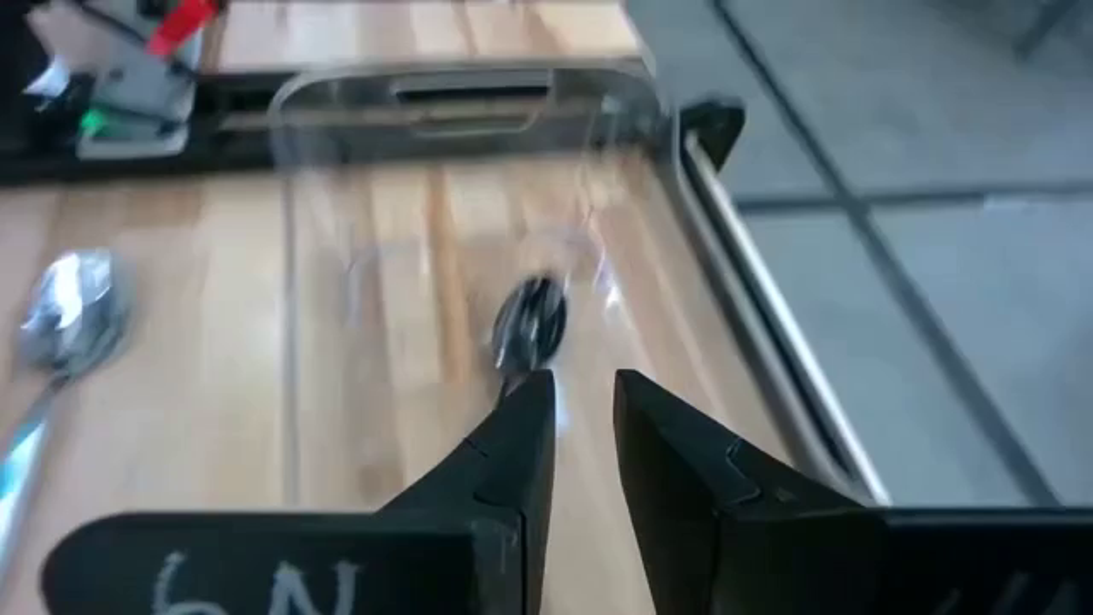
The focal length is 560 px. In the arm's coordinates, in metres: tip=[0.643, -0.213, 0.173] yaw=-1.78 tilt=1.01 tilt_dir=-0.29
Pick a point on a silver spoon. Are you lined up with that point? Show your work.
Silver spoon: at (77, 315)
Spot straight below the gripper: (523, 566)
Gap right in the picture ≈ -0.203 m
Gap up in the picture ≈ 0.091 m
Picture right, in the arm's axes = (cos(yaw), sin(yaw)) = (cos(-1.78), sin(-1.78)) = (-0.208, -0.978)
Picture up, in the arm's axes = (-sin(yaw), cos(yaw)) = (0.978, -0.208)
Move = gap right · picture right + gap up · picture up = -0.203 · (-0.208, -0.978) + 0.091 · (0.978, -0.208) = (0.131, 0.180) m
New position = tip + move = (0.643, -0.213) + (0.131, 0.180) = (0.774, -0.033) m
Distance to move = √(0.131² + 0.180²) = 0.223 m
Lined up (within 0.02 m)? 0.223 ≥ 0.02, so no
